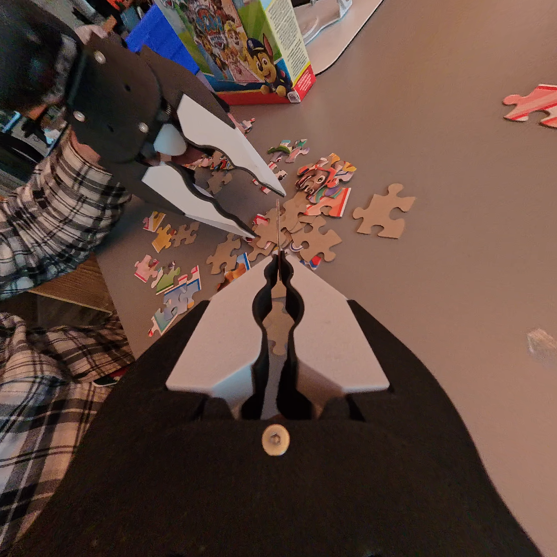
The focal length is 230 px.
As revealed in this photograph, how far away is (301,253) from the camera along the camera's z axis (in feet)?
0.705

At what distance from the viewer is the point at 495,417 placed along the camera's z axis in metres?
0.120

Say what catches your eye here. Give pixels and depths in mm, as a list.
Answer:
- plaid sleeve [54, 211]: 315 mm
- brown table [437, 271]: 159 mm
- puzzle box [256, 54]: 281 mm

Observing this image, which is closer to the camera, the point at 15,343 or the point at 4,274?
the point at 15,343

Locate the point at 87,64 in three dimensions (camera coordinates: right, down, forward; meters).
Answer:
(-0.126, -0.141, 0.154)

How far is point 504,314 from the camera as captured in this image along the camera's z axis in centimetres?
13.4

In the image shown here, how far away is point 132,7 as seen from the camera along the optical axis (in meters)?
1.693

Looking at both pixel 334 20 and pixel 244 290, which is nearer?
pixel 244 290

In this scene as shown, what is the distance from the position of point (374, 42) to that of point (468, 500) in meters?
0.419

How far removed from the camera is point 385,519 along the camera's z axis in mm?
40

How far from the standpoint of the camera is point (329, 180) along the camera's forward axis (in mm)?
229

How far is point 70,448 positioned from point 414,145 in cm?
44.8

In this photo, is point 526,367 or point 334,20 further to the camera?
point 334,20

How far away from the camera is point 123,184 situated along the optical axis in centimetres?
19.0

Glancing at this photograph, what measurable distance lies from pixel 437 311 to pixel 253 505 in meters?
0.153

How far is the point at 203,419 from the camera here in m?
0.058

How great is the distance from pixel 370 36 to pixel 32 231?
0.519 metres

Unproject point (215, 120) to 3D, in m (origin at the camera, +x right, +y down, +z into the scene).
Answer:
(-0.048, -0.119, 0.176)
